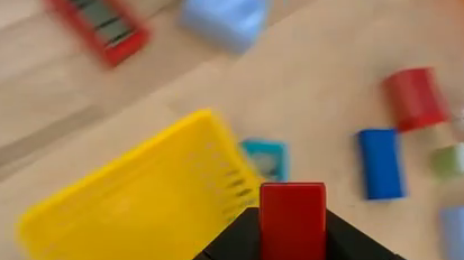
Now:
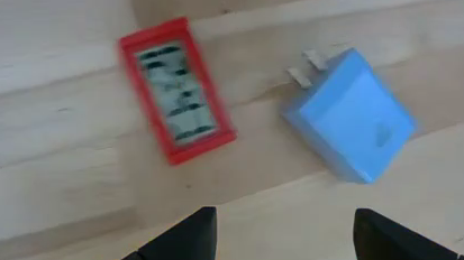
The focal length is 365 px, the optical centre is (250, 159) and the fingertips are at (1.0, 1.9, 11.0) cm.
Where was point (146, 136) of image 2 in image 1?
[83, 55]
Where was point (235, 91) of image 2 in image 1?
[140, 10]
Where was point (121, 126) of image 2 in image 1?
[64, 50]
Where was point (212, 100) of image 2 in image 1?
[126, 17]
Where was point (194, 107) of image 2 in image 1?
[114, 21]
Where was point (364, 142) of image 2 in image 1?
[238, 14]
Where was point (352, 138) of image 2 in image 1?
[230, 10]
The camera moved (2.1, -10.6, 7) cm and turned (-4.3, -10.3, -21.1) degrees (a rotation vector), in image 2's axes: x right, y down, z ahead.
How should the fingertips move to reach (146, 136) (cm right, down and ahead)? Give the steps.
In image 1: (83, 55)
Lens distortion: small
Corrected for the turn = (83, 55) rotated by (4.3, 10.3, 21.1) degrees = (203, -9)
Disparity in y = -9 - 136 = -145 px
Pixels from centre = -9 - 159 = -168 px
Depth = (focal length * move down - pixels from centre * move ahead) / disparity = (365 * (-10.6) - (-168) * 7) / (-145) = (-3869 - (-1176)) / (-145) = -2693 / (-145) = 18.6 cm
Right of the camera = (x - centre x) * depth / focal length = (146 - 250) * 18.6 / 365 = -5.3 cm
Down from the camera = (y - centre y) * depth / focal length = (136 - 159) * 18.6 / 365 = -1.2 cm
Offset = (right, down, depth) - fingertips = (-5.3, -1.2, 18.6) - (1.0, 1.9, 11.0) = (-6.3, -3.1, 7.6) cm
If I closed now, would that point be between the fingertips? no
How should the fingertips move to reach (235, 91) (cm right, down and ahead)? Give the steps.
In image 1: (140, 10)
Lens distortion: small
Corrected for the turn = (140, 10) rotated by (4.3, 10.3, 21.1) degrees = (270, -37)
Disparity in y = -37 - 91 = -128 px
Pixels from centre = -37 - 159 = -196 px
Depth = (focal length * move down - pixels from centre * move ahead) / disparity = (365 * (-10.6) - (-196) * 7) / (-128) = (-3869 - (-1372)) / (-128) = -2497 / (-128) = 19.5 cm
Right of the camera = (x - centre x) * depth / focal length = (235 - 250) * 19.5 / 365 = -0.8 cm
Down from the camera = (y - centre y) * depth / focal length = (91 - 159) * 19.5 / 365 = -3.6 cm
Offset = (right, down, depth) - fingertips = (-0.8, -3.6, 19.5) - (1.0, 1.9, 11.0) = (-1.8, -5.5, 8.5) cm
If I closed now, would that point be between the fingertips? no
